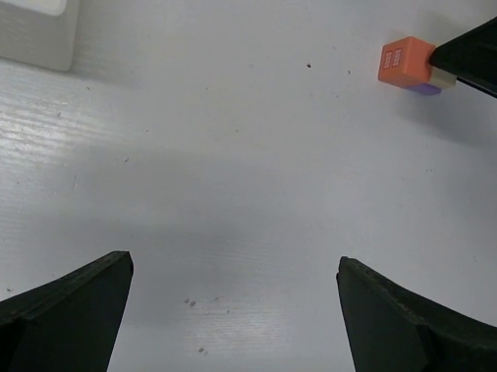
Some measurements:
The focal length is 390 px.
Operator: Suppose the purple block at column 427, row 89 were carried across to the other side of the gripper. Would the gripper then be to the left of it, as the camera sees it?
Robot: No.
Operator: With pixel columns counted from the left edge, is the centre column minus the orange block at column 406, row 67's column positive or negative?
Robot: Negative.
